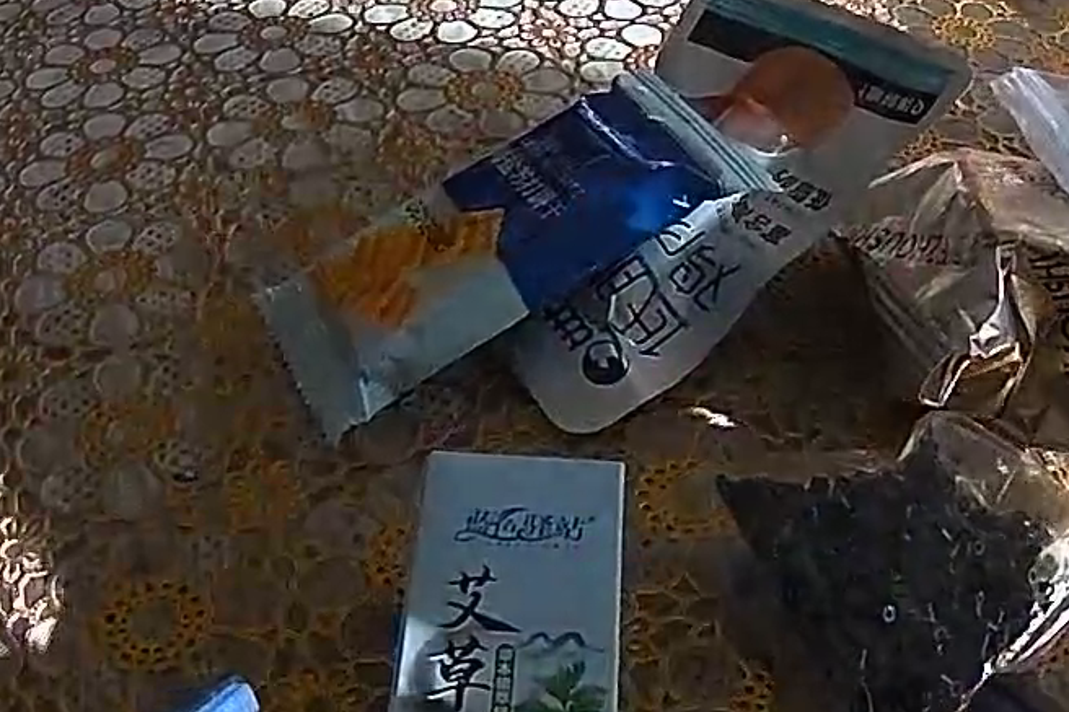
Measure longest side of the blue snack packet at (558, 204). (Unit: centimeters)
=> 9.6
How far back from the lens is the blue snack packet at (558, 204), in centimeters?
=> 22.8
